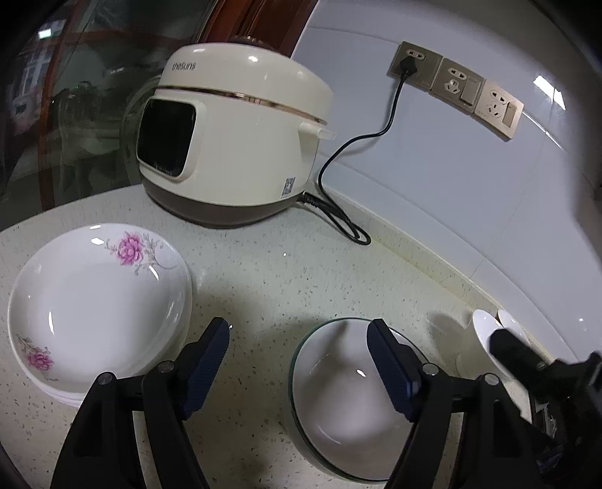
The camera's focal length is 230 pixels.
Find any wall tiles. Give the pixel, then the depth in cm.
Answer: (433, 158), 31.3 cm
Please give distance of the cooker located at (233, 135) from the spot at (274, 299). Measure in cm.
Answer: Best guess: 15.6 cm.
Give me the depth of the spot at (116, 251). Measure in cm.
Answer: It's 14.1 cm away.
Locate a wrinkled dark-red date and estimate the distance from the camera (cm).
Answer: There isn't a wrinkled dark-red date in this view.
